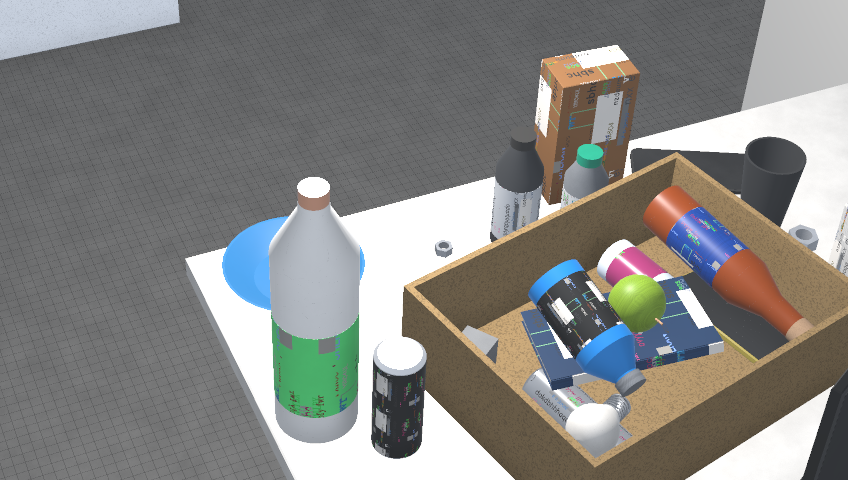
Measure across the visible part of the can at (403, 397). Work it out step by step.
Real size ≈ 5.1 cm
Edges: (372, 397), (423, 398)
Size in the image = sqrt((423 - 372)^2 + (398 - 397)^2) = 51 px
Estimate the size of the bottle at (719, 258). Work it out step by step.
Real size ≈ 22.6 cm
Edges: (654, 198), (801, 333)
Size in the image = sqrt((801 - 654)^2 + (333 - 198)^2) = 200 px
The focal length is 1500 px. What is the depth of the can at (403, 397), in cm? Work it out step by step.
Distance = focal length * real size / size in the image = 1500 * 5.1 / 51 = 150.0 cm
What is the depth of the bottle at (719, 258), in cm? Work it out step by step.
Distance = focal length * real size / size in the image = 1500 * 22.6 / 200 = 169.5 cm
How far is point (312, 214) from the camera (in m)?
1.40
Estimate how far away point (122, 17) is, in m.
3.22
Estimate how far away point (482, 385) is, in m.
1.52
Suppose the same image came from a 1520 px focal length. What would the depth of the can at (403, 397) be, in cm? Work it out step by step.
Distance = focal length * real size / size in the image = 1520 * 5.1 / 51 = 152.0 cm
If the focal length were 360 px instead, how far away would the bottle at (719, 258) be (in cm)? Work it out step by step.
Distance = focal length * real size / size in the image = 360 * 22.6 / 200 = 40.7 cm
